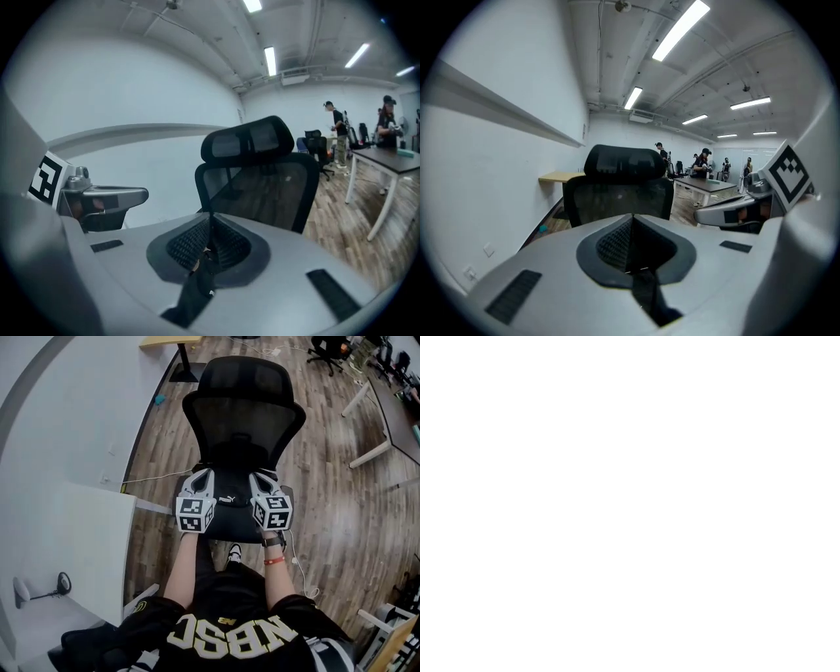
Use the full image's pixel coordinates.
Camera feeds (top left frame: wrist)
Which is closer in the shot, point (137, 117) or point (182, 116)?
point (137, 117)

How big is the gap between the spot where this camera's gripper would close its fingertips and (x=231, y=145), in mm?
339

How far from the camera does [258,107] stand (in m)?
3.288

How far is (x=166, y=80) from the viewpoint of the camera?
1.065m

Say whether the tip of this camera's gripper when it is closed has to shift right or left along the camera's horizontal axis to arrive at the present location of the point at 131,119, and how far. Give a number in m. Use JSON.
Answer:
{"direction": "left", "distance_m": 0.786}

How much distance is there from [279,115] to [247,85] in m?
1.559

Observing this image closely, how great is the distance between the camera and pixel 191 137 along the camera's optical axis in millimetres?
1568

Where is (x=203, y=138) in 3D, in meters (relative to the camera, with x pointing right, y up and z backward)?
(-0.148, 0.521, -1.799)

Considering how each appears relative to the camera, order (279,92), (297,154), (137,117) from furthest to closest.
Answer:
(279,92), (137,117), (297,154)

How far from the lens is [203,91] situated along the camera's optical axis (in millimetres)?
1702

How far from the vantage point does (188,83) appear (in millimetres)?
1393

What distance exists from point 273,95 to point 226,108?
222.3 centimetres

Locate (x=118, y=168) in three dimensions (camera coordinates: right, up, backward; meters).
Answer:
(-0.906, -0.008, -0.764)

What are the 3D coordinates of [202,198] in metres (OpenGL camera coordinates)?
(-0.044, -0.161, -0.491)

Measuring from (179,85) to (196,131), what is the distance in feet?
2.613

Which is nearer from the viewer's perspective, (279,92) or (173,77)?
(173,77)

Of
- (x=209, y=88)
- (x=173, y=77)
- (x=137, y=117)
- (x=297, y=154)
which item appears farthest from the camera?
(x=209, y=88)

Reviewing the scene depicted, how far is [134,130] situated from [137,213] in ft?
2.986

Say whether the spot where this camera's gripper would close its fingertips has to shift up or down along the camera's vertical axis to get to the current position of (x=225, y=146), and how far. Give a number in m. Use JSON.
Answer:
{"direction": "up", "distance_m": 0.135}

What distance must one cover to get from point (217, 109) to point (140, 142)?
5.807 ft

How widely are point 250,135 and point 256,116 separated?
12.909 ft

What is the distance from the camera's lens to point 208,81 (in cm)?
185.4

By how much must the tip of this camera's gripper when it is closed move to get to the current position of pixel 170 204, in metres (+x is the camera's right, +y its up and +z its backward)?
(-0.521, -0.435, -1.084)

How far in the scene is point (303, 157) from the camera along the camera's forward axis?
27.4 centimetres

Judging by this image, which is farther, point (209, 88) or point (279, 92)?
point (279, 92)

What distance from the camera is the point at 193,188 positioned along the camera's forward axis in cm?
152.7

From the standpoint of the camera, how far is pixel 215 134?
1.414 ft
